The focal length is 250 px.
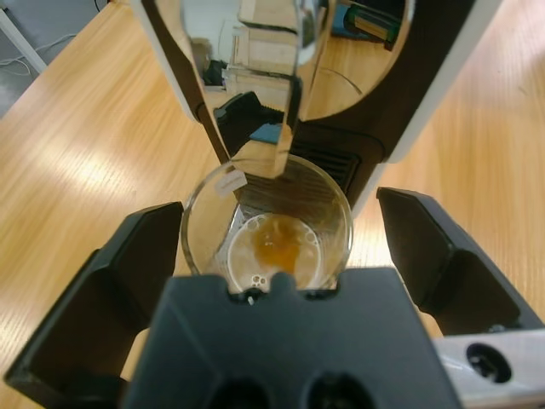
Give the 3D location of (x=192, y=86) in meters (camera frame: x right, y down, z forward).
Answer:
(-0.033, -0.051, 0.096)

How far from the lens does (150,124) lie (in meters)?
0.273

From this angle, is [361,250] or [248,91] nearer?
[248,91]

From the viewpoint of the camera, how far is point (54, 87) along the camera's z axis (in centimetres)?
30.3

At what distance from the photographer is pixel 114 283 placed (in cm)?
7.4

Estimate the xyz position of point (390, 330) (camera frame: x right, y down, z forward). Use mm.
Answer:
(20, 20, 46)

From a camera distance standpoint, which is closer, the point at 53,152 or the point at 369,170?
the point at 369,170

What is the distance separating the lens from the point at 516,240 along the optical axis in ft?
0.689

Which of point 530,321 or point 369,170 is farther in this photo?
point 369,170

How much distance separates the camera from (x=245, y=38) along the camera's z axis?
5.2 cm

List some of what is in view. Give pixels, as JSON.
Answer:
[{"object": "clear glass tumbler", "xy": [266, 224]}]

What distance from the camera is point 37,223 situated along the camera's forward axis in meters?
0.232

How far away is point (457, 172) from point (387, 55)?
0.223 m

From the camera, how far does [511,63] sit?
0.961ft

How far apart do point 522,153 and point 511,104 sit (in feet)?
0.221

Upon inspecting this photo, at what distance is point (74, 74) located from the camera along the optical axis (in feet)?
1.018

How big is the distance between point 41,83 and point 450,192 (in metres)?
0.484

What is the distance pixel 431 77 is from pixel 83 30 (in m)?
0.481
